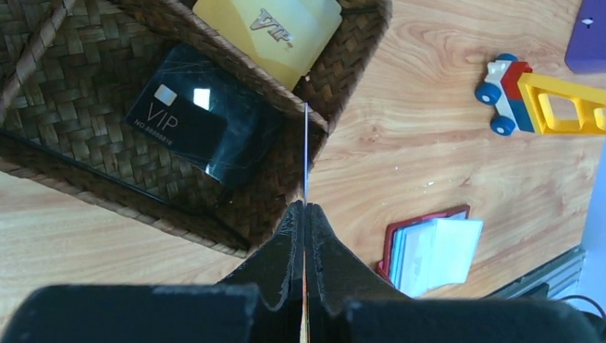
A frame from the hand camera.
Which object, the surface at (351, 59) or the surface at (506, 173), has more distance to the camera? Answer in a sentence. Of the surface at (351, 59) and the surface at (506, 173), the more remote from the camera is the surface at (506, 173).
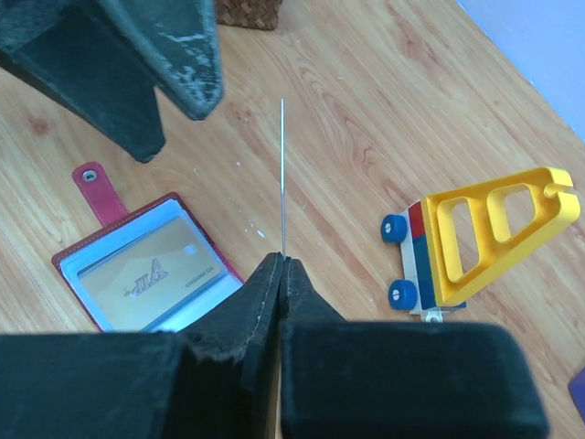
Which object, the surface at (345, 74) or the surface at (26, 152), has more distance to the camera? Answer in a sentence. Of the surface at (345, 74) and the surface at (26, 152), the more remote from the camera is the surface at (345, 74).
